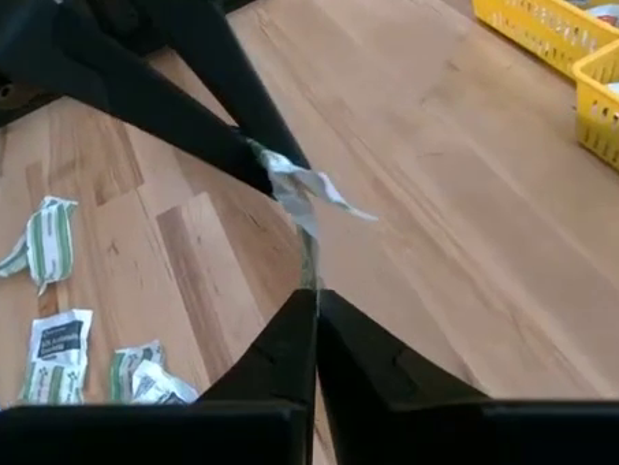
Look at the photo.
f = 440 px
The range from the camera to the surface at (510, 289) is 10.2 inches.
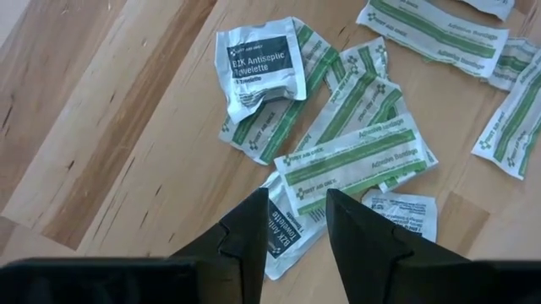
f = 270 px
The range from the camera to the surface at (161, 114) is 6.1 inches.
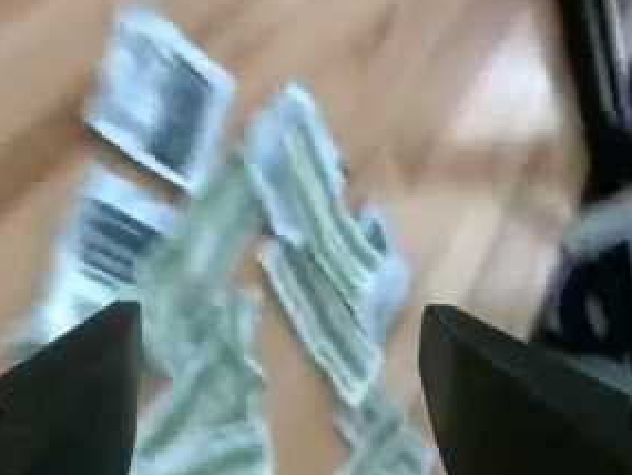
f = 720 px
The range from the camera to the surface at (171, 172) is 9.3 inches.
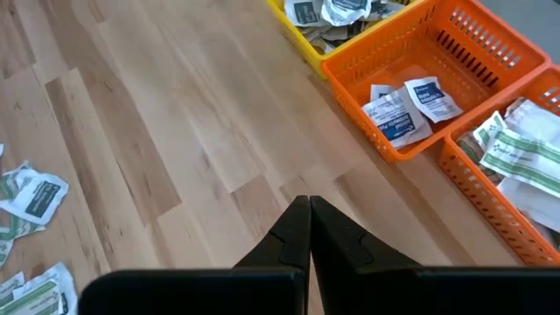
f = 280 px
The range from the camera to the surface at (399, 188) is 10.3 inches.
